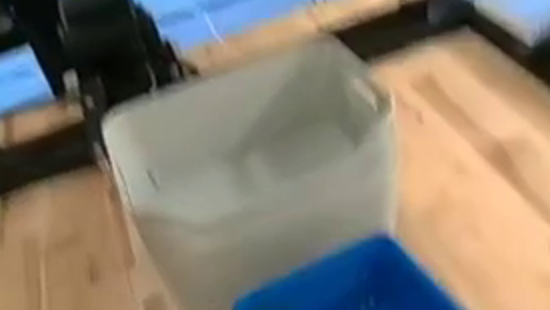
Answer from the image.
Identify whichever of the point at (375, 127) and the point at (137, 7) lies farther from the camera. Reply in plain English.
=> Farther: the point at (137, 7)
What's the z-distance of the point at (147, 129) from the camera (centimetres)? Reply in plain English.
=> About 52.0 centimeters from the camera.
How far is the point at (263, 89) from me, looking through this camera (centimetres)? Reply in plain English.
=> Roughly 54.5 centimeters.
